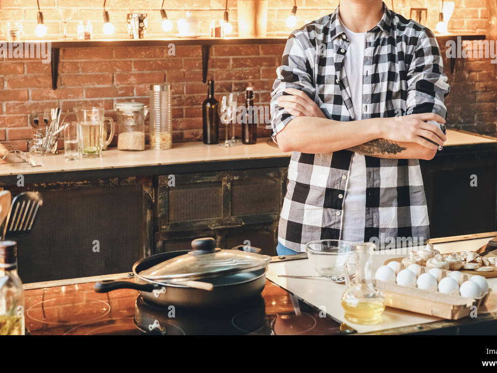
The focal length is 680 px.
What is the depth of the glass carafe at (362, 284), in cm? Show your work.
Edges: (356, 243), (369, 325)
True size ≈ 17.3 cm
Size in pixels = √((369 - 356)² + (325 - 243)²) = 83 px
Depth = focal length · true size / size in pixels = 680 · 17.3 / 83 = 141.7 cm
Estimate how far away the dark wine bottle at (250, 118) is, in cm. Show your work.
Edges: (249, 85), (249, 144)
True size ≈ 32.4 cm
Size in pixels = 144 - 85 = 59 px
Depth = focal length · true size / size in pixels = 680 · 32.4 / 59 = 373.4 cm
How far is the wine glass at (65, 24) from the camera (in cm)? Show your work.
Edges: (66, 7), (66, 39)
True size ≈ 17.0 cm
Size in pixels = 39 - 7 = 32 px
Depth = focal length · true size / size in pixels = 680 · 17.0 / 32 = 361.2 cm
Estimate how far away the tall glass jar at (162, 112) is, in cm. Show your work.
Edges: (161, 83), (160, 149)
True size ≈ 35.2 cm
Size in pixels = √((161 - 160)² + (149 - 83)²) = 66 px
Depth = focal length · true size / size in pixels = 680 · 35.2 / 66 = 362.7 cm
